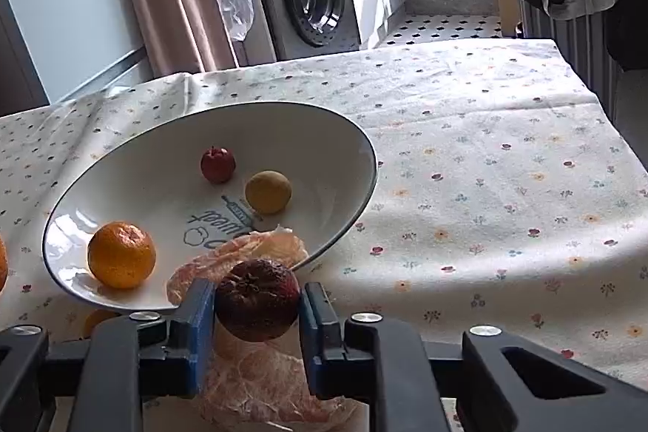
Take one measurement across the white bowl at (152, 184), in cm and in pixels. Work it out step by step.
Actual size ≈ 20.6 cm
Opposite edges: (44, 258), (371, 146)
Size in the image = √((371 - 44)² + (258 - 146)²) = 346 px
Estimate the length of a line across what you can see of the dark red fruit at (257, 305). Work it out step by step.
Actual size ≈ 2.2 cm
Opposite edges: (257, 259), (257, 342)
Size in the image = 342 - 259 = 83 px
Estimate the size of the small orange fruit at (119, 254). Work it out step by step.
Actual size ≈ 3.9 cm
Opposite edges: (90, 240), (151, 271)
Size in the image = √((151 - 90)² + (271 - 240)²) = 68 px
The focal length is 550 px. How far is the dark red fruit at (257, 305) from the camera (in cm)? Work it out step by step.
Distance from the camera = focal length · actual size / size in the image = 550 · 2.2 / 83 = 14.6 cm
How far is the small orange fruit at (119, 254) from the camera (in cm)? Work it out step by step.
Distance from the camera = focal length · actual size / size in the image = 550 · 3.9 / 68 = 31.5 cm
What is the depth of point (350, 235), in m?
0.32
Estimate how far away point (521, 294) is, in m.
0.24
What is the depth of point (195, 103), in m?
0.53
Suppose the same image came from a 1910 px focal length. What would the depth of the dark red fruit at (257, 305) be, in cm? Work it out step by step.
Distance from the camera = focal length · actual size / size in the image = 1910 · 2.2 / 83 = 50.6 cm
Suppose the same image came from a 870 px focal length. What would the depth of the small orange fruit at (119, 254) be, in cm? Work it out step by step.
Distance from the camera = focal length · actual size / size in the image = 870 · 3.9 / 68 = 49.9 cm
